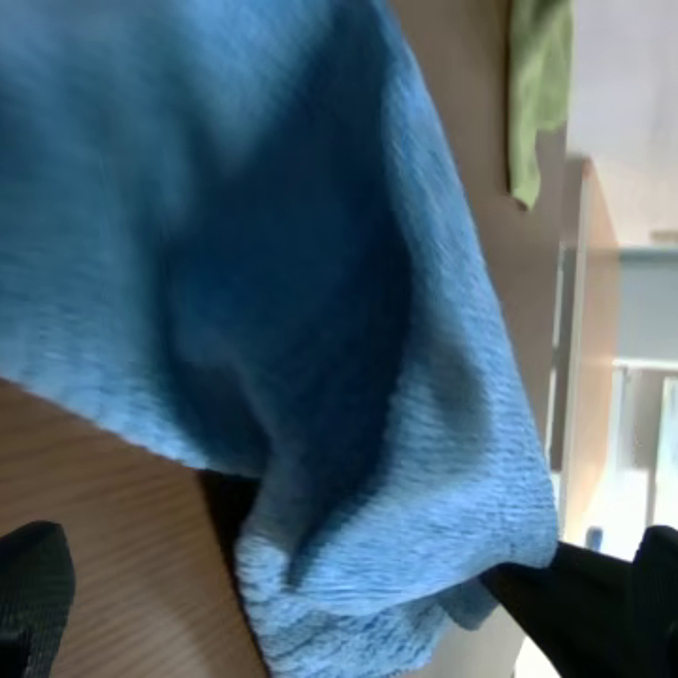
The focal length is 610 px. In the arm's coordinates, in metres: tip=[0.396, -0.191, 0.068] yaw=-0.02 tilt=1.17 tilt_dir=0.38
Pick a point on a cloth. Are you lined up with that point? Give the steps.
Cloth: at (129, 189)
Going straight down, the gripper lands at: (3, 483)
Gap right in the picture ≈ 0.032 m
Gap up in the picture ≈ 0.065 m
Picture right, in the arm's axes = (cos(yaw), sin(yaw)) = (cos(-0.02), sin(-0.02)) = (1.000, -0.020)
Picture up, in the arm's axes = (-sin(yaw), cos(yaw)) = (0.020, 1.000)
Move = gap right × picture right + gap up × picture up = 0.032 × (1.000, -0.020) + 0.065 × (0.020, 1.000) = (0.033, 0.064) m
Target = tip + move = (0.396, -0.191) + (0.033, 0.064) = (0.429, -0.127) m
Distance to move = √(0.033² + 0.064²) = 0.072 m
Lined up (within 0.02 m)? 0.072 ≥ 0.02, so no
